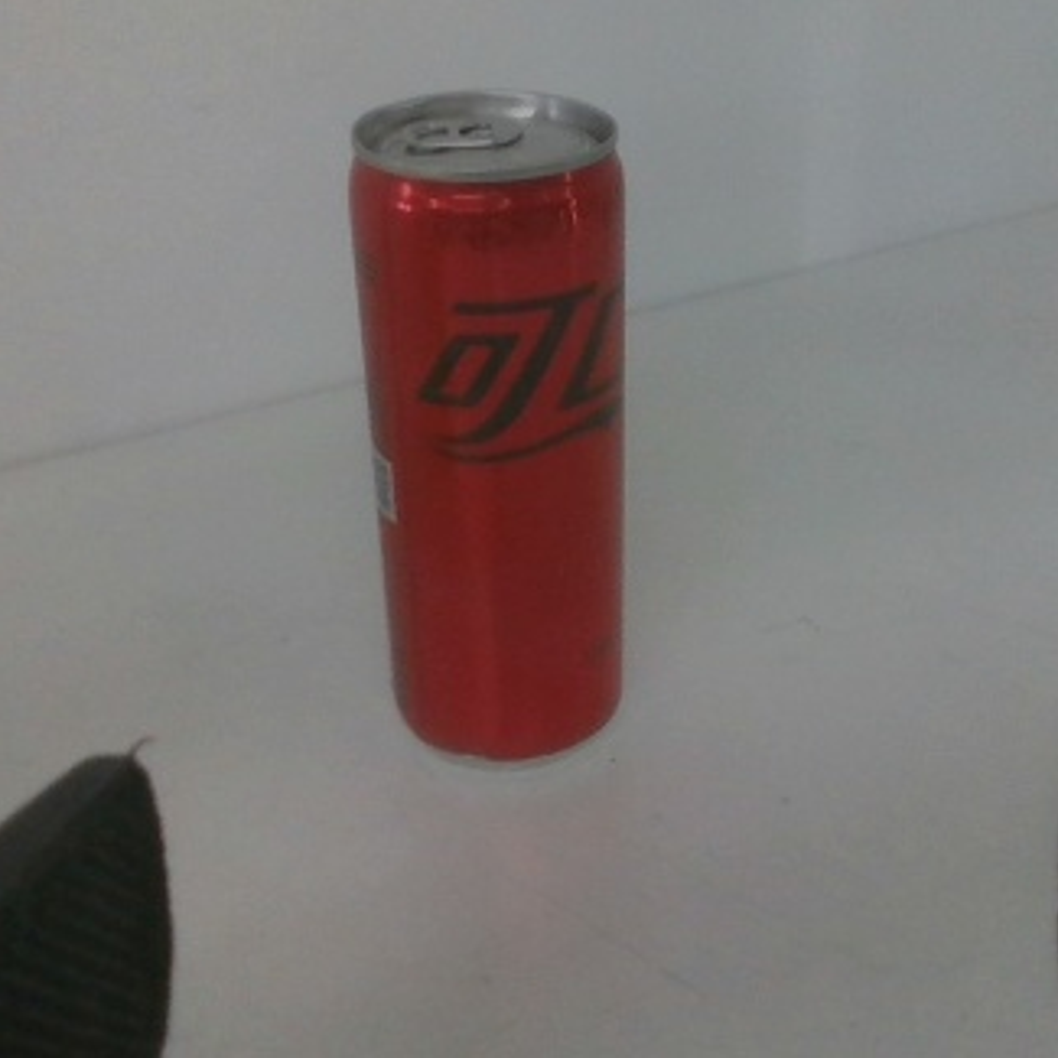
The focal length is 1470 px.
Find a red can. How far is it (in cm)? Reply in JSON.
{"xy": [486, 167], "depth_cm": 27.0}
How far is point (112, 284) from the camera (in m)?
0.492
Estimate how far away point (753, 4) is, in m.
0.559
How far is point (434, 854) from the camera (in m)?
0.330
